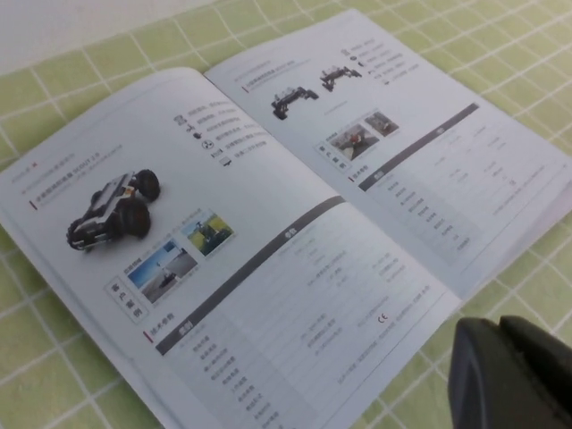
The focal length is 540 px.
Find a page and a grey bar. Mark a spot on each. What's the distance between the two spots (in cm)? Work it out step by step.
Page: pixel (251, 304), depth ≈ 37.1 cm
Grey bar: pixel (173, 337), depth ≈ 35.8 cm
Difference in the image plane ≈ 5.4 cm
Depth difference = 37.1 − 35.8 = 1.3 cm
Straight-line distance = √(difference in the image plane² + depth difference²) = √(5.4² + 1.3²) = 5.6 cm
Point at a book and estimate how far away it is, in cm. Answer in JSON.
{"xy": [261, 228], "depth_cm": 40.5}
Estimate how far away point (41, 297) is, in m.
0.388
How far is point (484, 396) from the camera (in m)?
0.082
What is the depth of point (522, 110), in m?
0.593
